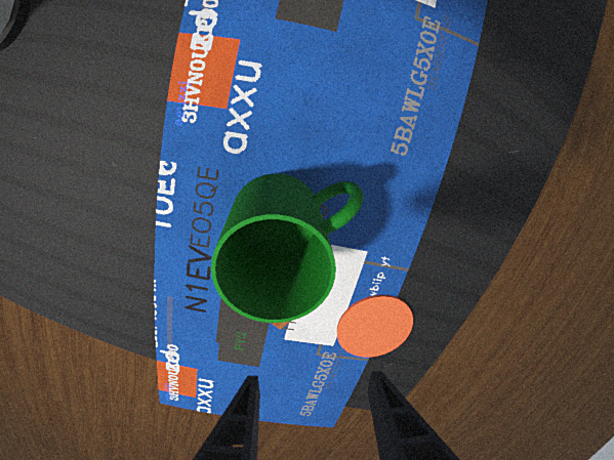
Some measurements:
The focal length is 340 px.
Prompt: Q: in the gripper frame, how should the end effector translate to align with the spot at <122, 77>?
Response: Centering the claw on the spot at <122, 77> means moving it 15.8cm left and 13.5cm up.

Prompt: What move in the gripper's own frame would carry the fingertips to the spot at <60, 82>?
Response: For the jaws to reach the spot at <60, 82>, they need to travel 22.8cm left, 14.3cm up and 19.9cm forward.

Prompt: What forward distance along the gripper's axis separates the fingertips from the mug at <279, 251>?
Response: Along the tool axis, the mug at <279, 251> sits beyond the tool tip by 19.4cm.

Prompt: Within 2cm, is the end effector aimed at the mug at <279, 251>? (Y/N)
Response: N

